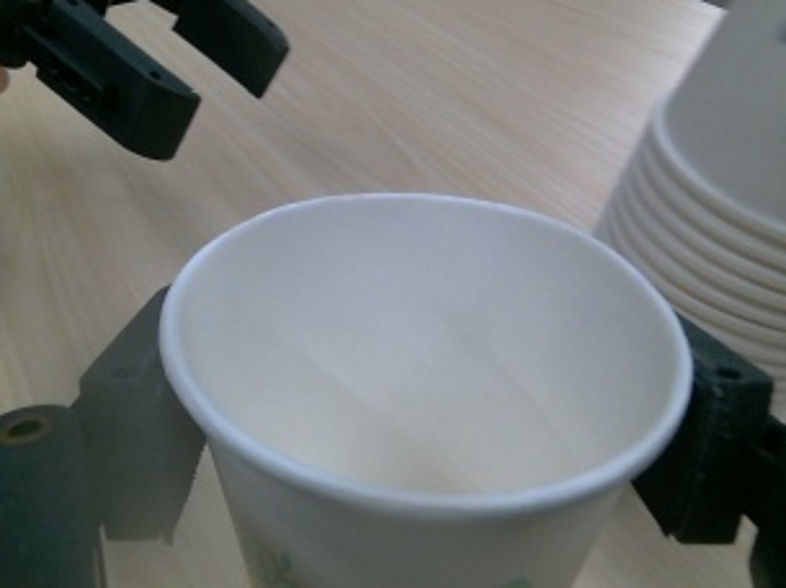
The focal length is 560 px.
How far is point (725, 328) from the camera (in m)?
0.132
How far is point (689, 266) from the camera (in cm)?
13.0
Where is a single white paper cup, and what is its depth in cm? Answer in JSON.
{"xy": [426, 395], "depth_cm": 9.7}
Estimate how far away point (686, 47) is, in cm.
39.7
